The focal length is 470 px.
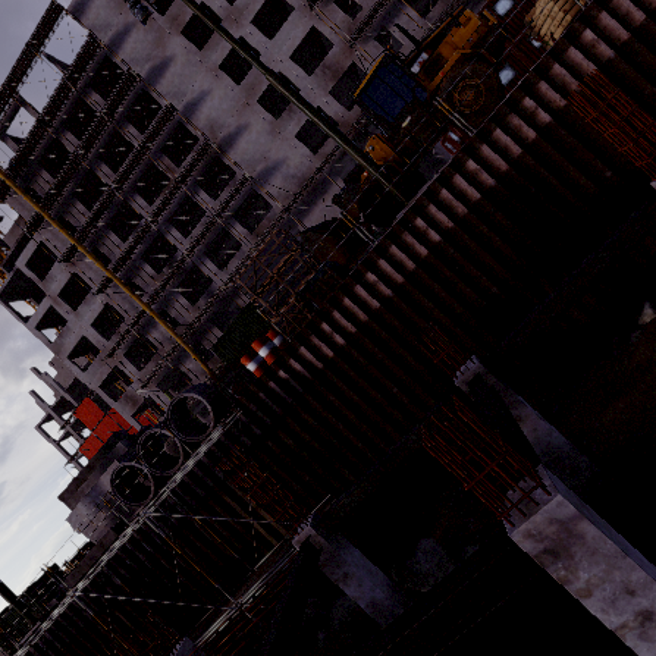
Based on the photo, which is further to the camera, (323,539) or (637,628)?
(323,539)

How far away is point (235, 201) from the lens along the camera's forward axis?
38.0m

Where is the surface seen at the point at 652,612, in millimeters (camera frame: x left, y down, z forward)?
(-2853, 2510, 4121)

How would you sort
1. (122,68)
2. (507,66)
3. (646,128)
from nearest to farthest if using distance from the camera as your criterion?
(646,128) < (507,66) < (122,68)

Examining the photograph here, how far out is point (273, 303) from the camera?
15.0 m

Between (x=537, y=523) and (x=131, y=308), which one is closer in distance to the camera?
(x=537, y=523)

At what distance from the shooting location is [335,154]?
3587 centimetres

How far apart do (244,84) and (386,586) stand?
36.6 m

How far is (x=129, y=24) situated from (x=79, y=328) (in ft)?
83.2

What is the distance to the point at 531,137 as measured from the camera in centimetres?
1219

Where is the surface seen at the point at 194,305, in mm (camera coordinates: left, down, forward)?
(11415, -1856, 40046)

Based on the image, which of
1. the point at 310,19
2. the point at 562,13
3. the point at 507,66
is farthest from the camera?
the point at 310,19

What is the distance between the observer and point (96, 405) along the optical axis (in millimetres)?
68727

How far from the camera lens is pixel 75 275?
43.1 m

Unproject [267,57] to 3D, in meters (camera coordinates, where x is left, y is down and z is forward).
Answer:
(4.62, -20.54, 35.81)

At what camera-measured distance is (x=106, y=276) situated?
39.0m

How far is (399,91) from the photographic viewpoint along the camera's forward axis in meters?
34.6

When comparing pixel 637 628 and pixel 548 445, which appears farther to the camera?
pixel 548 445

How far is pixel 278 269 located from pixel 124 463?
28.7ft

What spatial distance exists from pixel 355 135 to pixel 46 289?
1191 inches

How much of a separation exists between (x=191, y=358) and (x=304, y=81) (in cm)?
2420

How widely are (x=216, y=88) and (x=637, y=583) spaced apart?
40508mm

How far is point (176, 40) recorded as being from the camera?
36.7m
